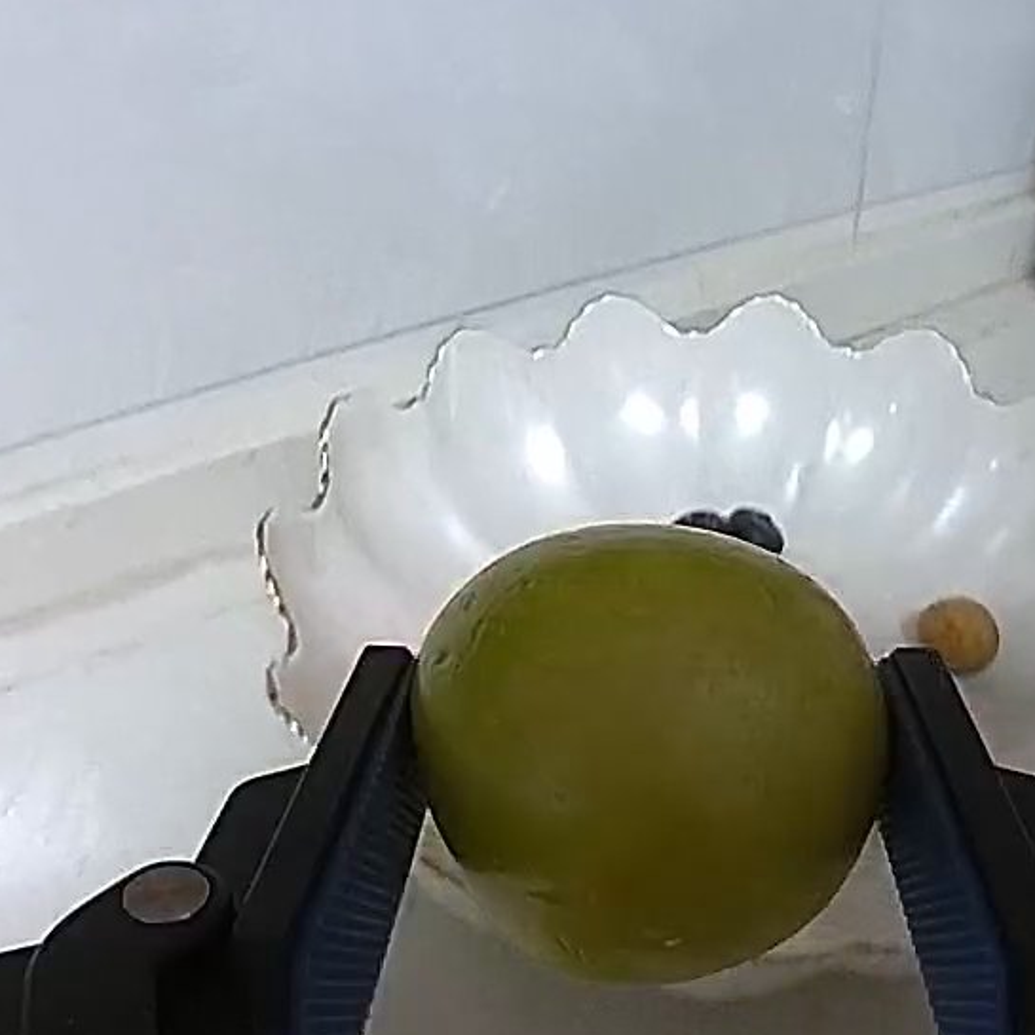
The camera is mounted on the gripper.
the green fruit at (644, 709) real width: 0.04 m
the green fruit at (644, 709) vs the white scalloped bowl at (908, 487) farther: The white scalloped bowl
